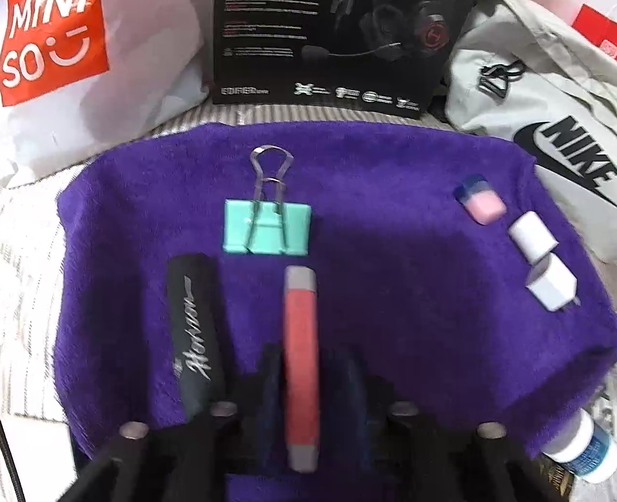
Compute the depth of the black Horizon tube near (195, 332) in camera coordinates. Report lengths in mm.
The depth of the black Horizon tube near (195, 332) is 113 mm.

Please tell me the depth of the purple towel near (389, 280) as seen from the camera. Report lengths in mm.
Measured from the camera, the purple towel near (389, 280) is 153 mm away.

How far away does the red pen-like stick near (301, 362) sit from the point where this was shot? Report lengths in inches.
Seen from the camera, the red pen-like stick near (301, 362) lies at a depth of 4.3 in.

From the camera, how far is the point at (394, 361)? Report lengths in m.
The range from the camera to the point at (394, 361) is 0.129 m.

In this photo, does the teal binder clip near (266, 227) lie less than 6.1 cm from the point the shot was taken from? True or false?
False.

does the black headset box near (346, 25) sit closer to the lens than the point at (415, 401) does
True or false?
False.

